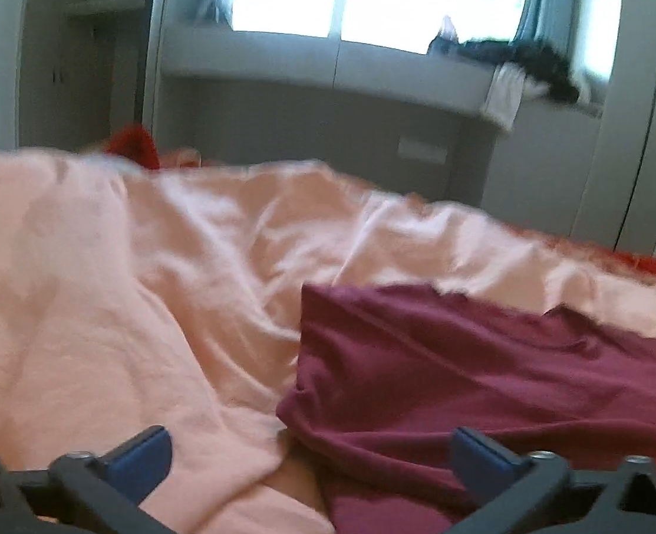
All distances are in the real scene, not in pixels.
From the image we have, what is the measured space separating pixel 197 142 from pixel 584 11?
2.087 m

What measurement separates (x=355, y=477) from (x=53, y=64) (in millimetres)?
2024

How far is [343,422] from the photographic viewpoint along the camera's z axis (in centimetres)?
27.7

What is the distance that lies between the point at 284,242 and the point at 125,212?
0.814 feet

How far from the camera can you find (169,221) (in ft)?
1.696

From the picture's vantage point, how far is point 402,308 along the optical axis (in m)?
0.365

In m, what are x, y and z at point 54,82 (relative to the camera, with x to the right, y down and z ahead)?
(-1.176, -0.859, 1.551)

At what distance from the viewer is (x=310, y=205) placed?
58.3 cm

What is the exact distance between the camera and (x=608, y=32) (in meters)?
1.477

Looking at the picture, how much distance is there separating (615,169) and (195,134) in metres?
1.973

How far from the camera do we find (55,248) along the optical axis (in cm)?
38.1

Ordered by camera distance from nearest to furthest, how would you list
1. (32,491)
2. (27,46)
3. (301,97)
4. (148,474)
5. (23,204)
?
(32,491) < (148,474) < (23,204) < (27,46) < (301,97)

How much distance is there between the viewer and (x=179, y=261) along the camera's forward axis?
445mm

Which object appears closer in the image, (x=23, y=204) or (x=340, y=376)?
(x=340, y=376)

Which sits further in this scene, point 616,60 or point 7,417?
point 616,60

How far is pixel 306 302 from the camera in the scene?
0.375 meters

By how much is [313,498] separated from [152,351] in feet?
0.479

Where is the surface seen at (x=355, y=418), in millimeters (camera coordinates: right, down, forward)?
(18, 99, 281)

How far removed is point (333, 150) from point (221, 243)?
1.792 metres

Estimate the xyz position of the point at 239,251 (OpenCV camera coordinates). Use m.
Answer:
(-0.099, -0.019, 0.492)

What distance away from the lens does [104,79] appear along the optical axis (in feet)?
6.307

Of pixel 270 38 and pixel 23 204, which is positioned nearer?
pixel 23 204

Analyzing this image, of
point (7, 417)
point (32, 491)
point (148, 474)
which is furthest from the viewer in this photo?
point (7, 417)
